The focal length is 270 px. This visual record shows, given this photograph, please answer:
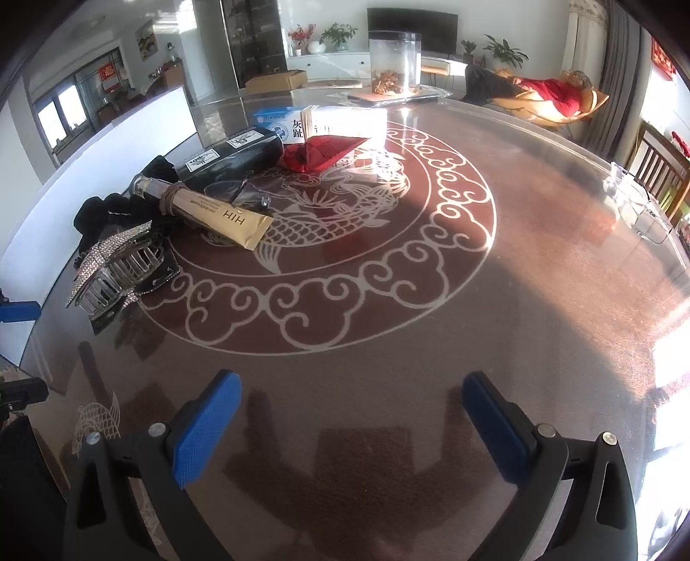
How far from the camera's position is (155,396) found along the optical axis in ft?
0.370

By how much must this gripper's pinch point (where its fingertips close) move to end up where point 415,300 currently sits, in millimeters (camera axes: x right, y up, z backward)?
(34, 35, -9)

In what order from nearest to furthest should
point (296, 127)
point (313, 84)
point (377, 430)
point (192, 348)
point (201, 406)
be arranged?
point (201, 406) → point (377, 430) → point (192, 348) → point (296, 127) → point (313, 84)

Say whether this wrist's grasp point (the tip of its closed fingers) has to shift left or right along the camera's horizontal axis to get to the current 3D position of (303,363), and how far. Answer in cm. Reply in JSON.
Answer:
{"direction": "left", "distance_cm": 2.3}

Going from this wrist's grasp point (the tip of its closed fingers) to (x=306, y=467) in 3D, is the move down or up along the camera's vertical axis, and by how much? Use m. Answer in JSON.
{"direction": "down", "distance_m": 0.036}

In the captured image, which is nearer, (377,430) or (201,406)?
(201,406)

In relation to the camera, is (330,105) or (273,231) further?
(330,105)

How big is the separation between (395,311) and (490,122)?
0.378 m

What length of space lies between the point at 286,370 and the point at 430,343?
0.233 ft

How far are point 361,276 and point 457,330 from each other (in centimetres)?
6.0

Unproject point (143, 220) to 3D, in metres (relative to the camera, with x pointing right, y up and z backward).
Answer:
(-0.160, 0.060, -0.154)

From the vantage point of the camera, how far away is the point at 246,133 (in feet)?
0.698

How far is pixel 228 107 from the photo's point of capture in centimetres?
41.9

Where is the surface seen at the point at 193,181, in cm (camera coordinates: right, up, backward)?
(-13.2, 9.8, -18.1)

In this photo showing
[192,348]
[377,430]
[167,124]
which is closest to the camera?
[377,430]

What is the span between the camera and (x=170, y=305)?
146mm

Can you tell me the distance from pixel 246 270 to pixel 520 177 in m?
0.268

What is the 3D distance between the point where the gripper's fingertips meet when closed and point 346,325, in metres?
0.023

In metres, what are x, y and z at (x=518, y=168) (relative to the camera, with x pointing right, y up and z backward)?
(0.186, 0.142, -0.223)

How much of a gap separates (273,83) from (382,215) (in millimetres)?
2948

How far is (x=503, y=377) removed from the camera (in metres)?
0.111

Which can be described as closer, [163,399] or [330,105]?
[163,399]

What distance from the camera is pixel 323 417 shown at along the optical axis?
0.356 ft

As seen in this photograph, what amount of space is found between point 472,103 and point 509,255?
178.0 cm

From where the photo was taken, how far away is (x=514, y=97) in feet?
3.335

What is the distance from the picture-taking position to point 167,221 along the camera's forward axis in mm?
164

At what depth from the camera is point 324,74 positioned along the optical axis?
2.063 m
